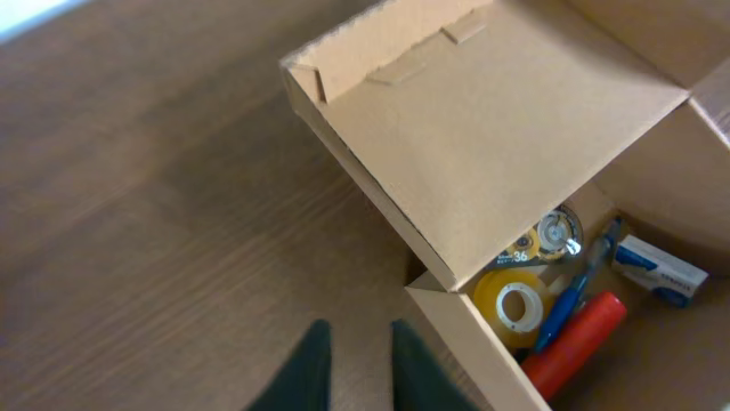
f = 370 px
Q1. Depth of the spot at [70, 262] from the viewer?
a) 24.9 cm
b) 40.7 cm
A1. a) 24.9 cm

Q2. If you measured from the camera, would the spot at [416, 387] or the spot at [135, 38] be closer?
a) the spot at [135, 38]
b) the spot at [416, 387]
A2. b) the spot at [416, 387]

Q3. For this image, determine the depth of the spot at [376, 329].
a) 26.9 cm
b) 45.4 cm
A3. a) 26.9 cm

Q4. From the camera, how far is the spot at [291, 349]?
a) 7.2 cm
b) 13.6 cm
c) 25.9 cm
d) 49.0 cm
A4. c) 25.9 cm

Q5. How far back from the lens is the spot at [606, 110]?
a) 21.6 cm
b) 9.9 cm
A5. a) 21.6 cm

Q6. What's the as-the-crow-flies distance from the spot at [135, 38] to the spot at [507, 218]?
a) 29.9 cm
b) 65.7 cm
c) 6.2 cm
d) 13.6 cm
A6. a) 29.9 cm

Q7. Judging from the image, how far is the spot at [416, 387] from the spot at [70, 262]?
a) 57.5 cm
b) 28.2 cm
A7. b) 28.2 cm

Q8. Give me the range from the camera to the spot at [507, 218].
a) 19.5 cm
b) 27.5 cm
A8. a) 19.5 cm

